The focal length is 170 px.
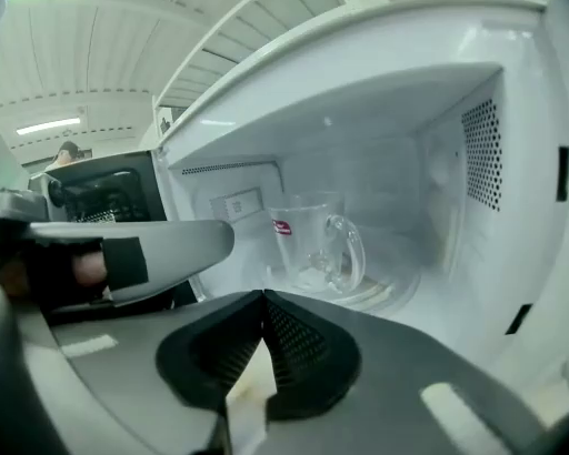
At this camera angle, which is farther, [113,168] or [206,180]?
[206,180]

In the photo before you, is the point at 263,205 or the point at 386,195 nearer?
the point at 386,195

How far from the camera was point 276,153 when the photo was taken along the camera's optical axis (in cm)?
31.6

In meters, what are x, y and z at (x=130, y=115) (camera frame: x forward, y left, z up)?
(2.256, 3.271, 2.336)

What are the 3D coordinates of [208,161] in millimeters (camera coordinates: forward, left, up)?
(204, 104, 90)

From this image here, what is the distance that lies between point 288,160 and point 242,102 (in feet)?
0.928

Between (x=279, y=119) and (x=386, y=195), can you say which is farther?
(x=386, y=195)

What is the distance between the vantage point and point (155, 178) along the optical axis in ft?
0.532

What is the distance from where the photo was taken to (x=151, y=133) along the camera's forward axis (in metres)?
3.276

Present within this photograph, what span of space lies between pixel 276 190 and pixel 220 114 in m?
0.279

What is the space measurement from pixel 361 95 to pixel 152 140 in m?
5.313

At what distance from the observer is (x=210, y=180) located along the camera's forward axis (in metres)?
0.227

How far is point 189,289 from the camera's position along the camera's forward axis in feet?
0.701

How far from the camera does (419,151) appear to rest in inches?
8.52

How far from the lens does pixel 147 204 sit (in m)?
0.160

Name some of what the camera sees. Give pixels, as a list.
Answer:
- clear glass cup (315, 239)

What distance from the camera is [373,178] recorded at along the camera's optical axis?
28.4 centimetres

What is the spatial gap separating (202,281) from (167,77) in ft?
11.304
